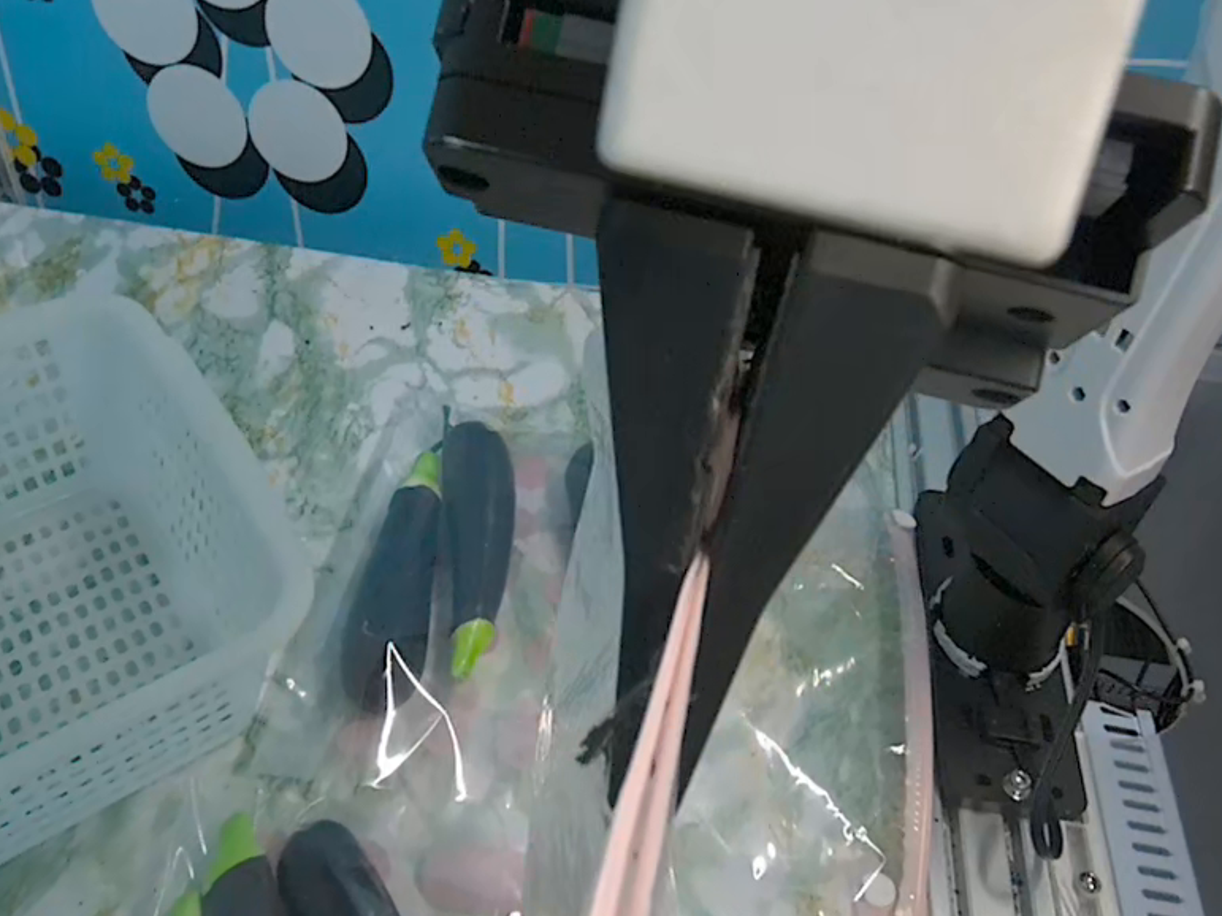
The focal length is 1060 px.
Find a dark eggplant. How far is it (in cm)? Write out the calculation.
Location: (473, 463)
Opposite edges: (477, 422), (477, 666)
Span in pixels = 666 - 422 = 244 px
True span ≈ 14.3 cm
Depth = focal length · true span / span in pixels = 1060 · 14.3 / 244 = 62.1 cm
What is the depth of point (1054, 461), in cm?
46.5
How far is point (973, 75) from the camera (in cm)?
7.2
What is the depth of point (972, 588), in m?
0.541
